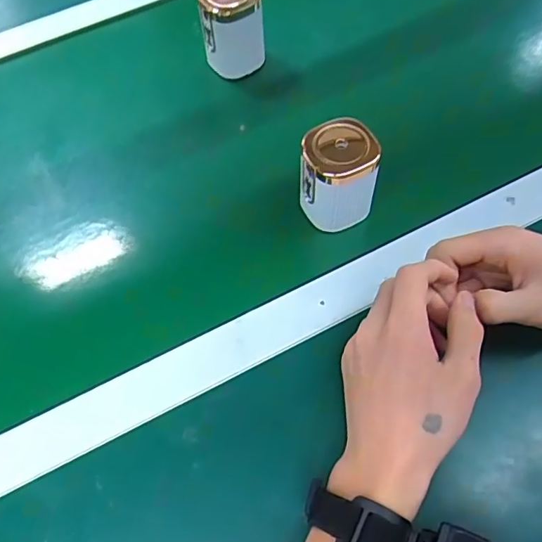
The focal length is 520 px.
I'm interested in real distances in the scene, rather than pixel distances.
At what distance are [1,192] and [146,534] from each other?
329mm

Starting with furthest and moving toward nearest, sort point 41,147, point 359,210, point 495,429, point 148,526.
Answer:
point 41,147 > point 359,210 > point 495,429 > point 148,526

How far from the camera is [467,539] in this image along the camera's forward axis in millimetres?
285

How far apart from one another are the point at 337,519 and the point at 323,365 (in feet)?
0.382

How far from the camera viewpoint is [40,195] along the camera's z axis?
0.477m

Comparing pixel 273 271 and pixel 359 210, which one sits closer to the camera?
pixel 359 210

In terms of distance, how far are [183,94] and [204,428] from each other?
364 mm

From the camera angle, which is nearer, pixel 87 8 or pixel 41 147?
pixel 41 147

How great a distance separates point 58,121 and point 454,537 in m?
0.482

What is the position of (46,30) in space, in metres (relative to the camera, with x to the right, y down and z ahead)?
(-0.252, -0.268, 0.591)

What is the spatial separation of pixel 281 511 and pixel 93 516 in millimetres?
124

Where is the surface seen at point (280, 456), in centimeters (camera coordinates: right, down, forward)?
(0.6, 12.6, 34.8)

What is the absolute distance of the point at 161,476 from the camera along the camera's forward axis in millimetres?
341

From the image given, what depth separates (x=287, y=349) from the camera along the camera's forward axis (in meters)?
0.388

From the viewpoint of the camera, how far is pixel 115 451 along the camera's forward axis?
0.351m

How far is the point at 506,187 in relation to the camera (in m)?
0.454

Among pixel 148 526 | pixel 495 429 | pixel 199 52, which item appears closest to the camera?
pixel 148 526

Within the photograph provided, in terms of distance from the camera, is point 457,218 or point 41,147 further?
point 41,147

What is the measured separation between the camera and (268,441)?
351 millimetres

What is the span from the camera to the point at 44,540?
0.327m

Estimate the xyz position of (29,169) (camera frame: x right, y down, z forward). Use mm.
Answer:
(-225, -93, 484)

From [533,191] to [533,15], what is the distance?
1.479ft

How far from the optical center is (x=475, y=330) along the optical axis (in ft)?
1.067
